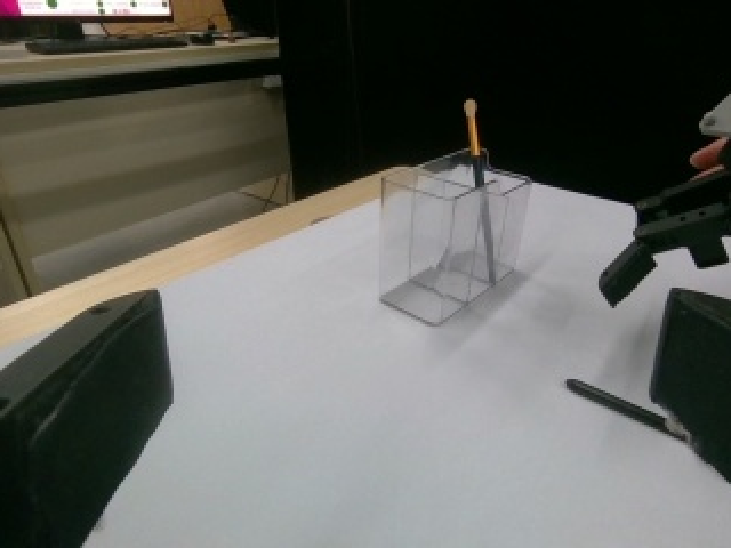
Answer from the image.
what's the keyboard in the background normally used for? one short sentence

It's used for typing input into a computer.

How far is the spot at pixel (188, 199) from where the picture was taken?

Roughly 1.69m.

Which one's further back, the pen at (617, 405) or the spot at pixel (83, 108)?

The spot at pixel (83, 108).

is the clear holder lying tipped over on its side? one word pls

No

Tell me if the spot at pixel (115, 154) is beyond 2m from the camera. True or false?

False.

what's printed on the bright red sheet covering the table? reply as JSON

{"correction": "the sheet covering the table is white, not bright red", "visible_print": null}

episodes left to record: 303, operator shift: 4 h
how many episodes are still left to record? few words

303 episodes left

